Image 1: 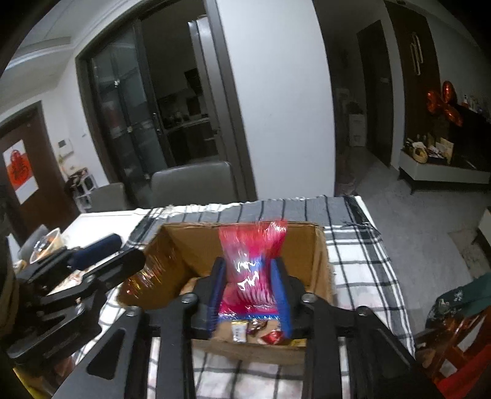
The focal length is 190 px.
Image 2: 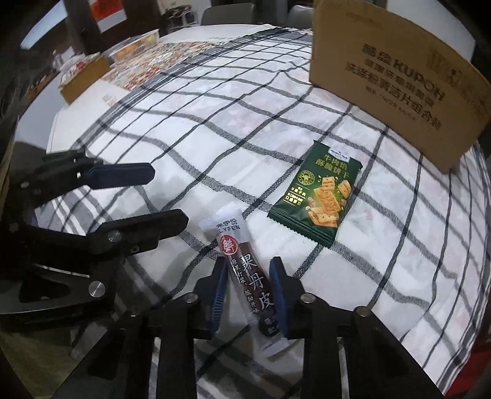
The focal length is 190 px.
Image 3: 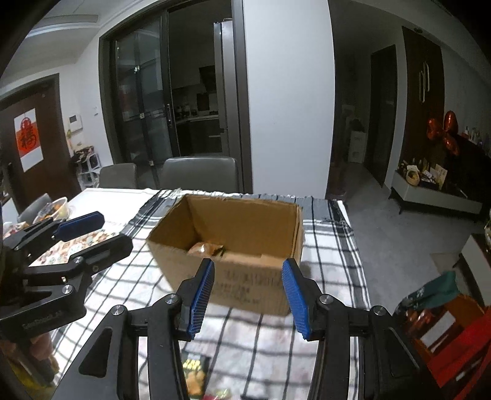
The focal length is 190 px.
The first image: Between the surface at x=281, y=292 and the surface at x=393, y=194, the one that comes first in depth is the surface at x=281, y=292.
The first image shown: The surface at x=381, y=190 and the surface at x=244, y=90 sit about 168 centimeters from each other.
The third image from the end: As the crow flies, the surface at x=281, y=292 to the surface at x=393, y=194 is 216 centimeters.
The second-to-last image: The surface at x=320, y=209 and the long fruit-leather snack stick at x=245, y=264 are 7 centimeters apart.
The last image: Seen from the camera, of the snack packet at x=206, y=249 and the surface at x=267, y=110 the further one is the surface at x=267, y=110.
